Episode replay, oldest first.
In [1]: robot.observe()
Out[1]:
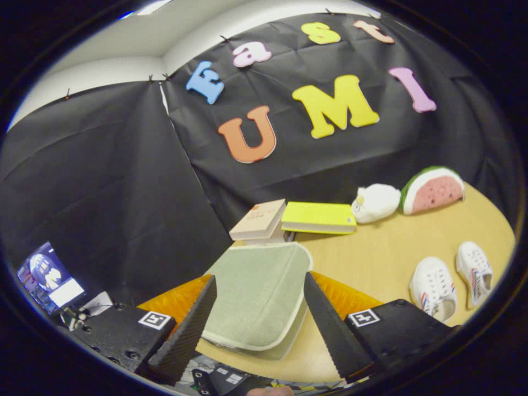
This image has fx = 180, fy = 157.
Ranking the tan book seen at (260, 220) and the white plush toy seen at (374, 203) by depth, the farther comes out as the tan book.
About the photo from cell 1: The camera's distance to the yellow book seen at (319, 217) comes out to 0.572 metres.
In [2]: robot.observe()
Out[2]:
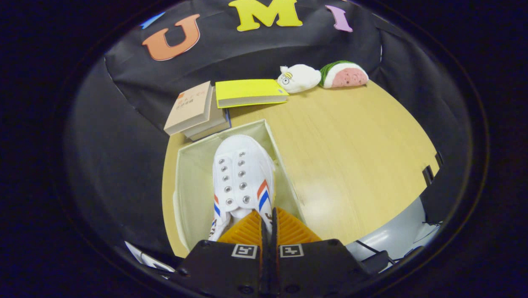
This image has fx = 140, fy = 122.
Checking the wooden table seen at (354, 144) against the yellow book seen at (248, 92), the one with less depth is the wooden table.
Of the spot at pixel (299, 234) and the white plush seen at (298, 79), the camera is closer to the spot at pixel (299, 234).
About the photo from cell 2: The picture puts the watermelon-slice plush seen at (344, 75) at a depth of 0.434 metres.
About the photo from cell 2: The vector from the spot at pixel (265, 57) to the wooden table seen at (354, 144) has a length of 0.634 metres.
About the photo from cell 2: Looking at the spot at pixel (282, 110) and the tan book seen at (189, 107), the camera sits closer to the tan book seen at (189, 107).
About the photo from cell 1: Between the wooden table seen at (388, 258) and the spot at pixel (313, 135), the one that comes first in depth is the wooden table seen at (388, 258).
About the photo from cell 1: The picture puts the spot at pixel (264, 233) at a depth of 0.586 metres.
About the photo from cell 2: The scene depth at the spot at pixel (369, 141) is 0.344 metres.
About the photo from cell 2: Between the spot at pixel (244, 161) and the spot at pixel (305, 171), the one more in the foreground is the spot at pixel (244, 161).
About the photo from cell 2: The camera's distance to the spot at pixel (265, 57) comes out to 0.553 metres.
